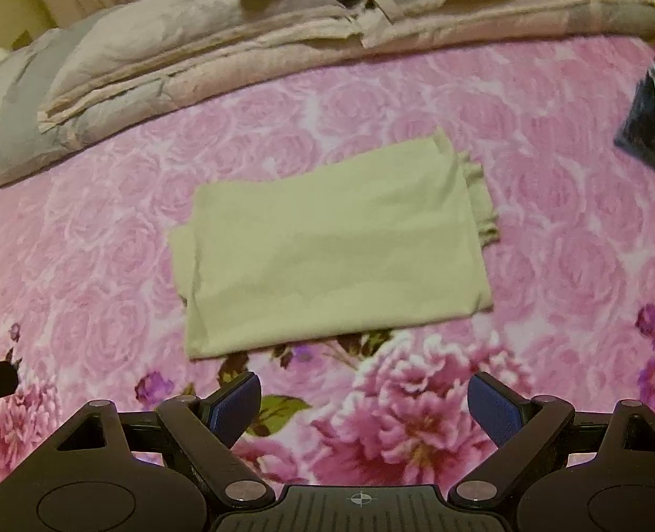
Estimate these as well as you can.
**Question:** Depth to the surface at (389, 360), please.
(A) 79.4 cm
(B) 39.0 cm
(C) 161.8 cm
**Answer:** (B)

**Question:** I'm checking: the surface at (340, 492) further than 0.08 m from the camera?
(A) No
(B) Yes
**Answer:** (A)

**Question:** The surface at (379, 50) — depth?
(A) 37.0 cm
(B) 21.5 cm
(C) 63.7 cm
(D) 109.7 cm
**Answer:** (C)

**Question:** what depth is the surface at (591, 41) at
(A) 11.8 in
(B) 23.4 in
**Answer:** (B)

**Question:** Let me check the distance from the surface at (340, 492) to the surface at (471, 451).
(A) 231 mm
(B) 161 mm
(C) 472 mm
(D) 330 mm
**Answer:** (D)

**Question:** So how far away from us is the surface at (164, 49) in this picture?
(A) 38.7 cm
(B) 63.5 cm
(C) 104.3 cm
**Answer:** (B)

